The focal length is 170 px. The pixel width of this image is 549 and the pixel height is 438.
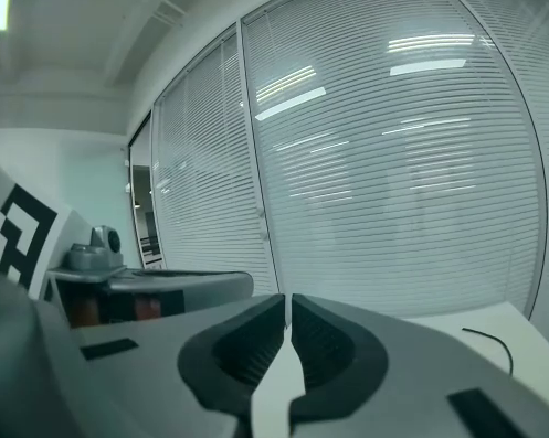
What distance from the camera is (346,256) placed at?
528 millimetres

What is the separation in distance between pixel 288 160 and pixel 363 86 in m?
0.37

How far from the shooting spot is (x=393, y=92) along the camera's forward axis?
36.5 cm

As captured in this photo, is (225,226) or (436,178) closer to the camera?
(436,178)

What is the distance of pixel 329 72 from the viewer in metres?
0.46

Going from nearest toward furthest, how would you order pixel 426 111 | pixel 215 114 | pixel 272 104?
1. pixel 426 111
2. pixel 272 104
3. pixel 215 114

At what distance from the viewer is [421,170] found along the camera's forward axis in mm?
368

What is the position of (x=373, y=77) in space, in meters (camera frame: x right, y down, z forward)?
(0.316, -0.471, 0.386)

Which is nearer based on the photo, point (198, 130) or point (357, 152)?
point (357, 152)

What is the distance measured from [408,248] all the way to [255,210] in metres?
0.57

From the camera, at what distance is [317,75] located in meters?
0.48

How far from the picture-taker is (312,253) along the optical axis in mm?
595

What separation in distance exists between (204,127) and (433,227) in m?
1.08

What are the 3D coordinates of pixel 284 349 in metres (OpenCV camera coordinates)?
(0.022, 0.393, 0.427)

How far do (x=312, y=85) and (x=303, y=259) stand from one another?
66.0 cm

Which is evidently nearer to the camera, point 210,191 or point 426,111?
point 426,111

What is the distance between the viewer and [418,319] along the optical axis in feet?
1.20

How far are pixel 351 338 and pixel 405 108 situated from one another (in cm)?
61.4

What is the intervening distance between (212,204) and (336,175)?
0.60 meters

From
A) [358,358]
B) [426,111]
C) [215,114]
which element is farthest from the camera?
[215,114]

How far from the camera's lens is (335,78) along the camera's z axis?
0.45m

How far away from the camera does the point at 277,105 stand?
0.58 metres

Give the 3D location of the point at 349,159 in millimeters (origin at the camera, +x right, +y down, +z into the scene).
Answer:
(238, -192, 480)
